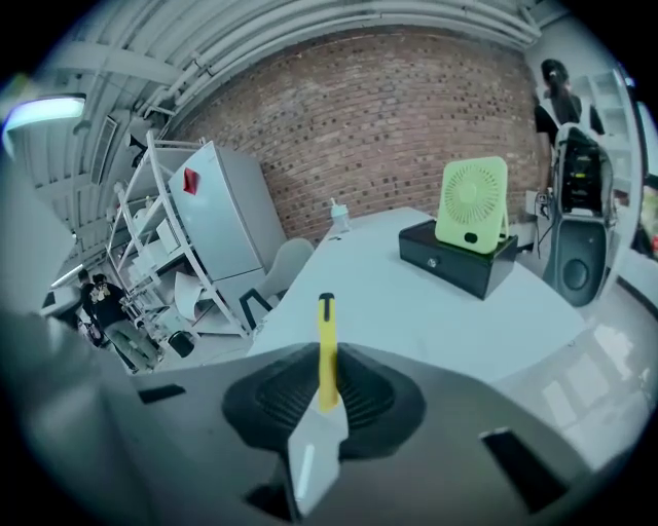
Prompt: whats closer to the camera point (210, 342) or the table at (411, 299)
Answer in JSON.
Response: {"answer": "table at (411, 299)"}

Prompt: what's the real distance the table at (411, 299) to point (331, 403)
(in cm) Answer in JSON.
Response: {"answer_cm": 23.6}

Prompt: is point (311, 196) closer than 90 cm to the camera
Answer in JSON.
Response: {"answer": false}

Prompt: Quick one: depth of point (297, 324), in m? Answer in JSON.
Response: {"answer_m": 0.305}

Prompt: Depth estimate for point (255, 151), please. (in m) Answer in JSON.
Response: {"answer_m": 1.133}

